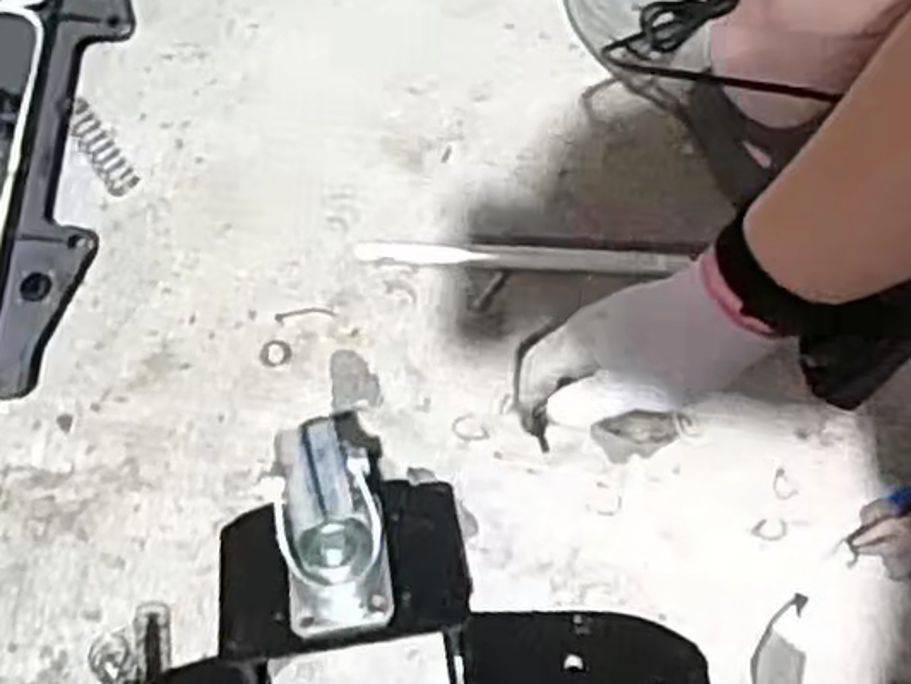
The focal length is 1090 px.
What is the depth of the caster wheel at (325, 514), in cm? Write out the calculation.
Opposite edges: (318, 416), (344, 640)
Physical size ≈ 14.2 cm
Size in pixels = sqrt((344 - 318)^2 + (640 - 416)^2) = 226 px
Distance = focal length * physical size / size in pixels = 1090 * 14.2 / 226 = 68.5 cm
